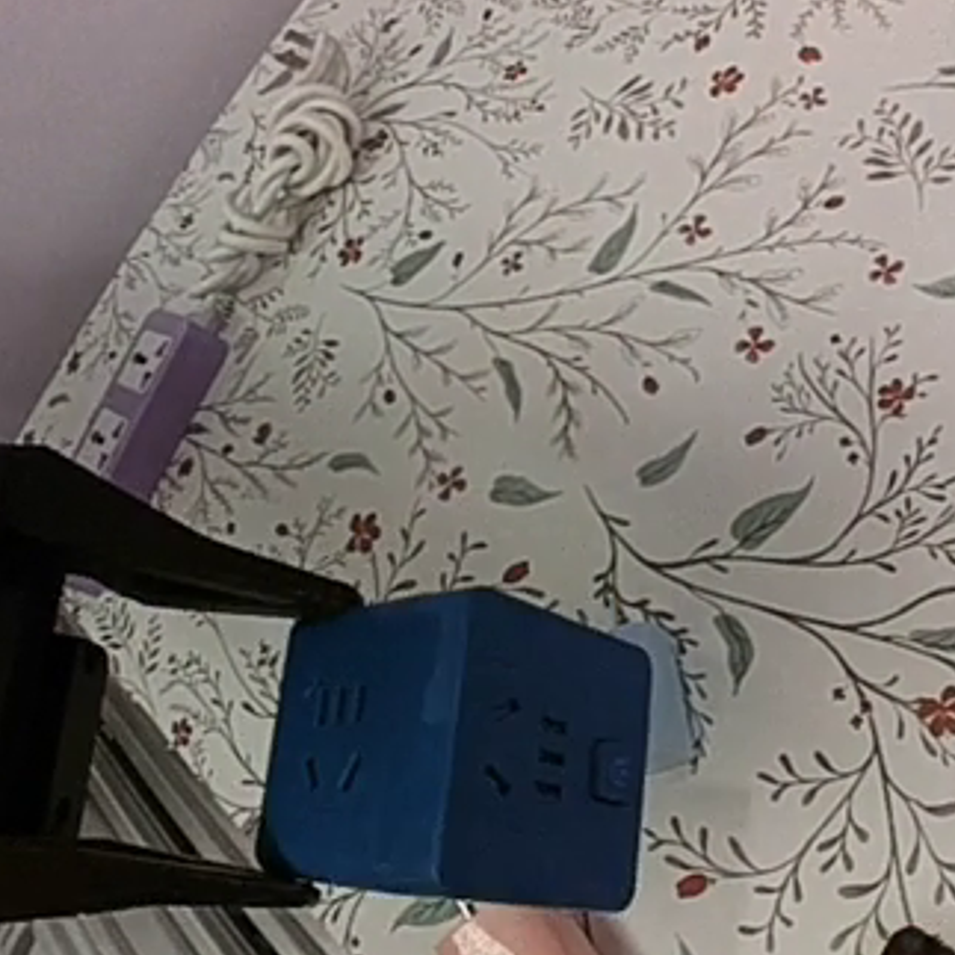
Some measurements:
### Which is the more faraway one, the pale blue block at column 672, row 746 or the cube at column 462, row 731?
pale blue block

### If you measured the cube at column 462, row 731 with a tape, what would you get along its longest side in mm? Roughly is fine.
79

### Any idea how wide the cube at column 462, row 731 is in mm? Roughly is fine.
56

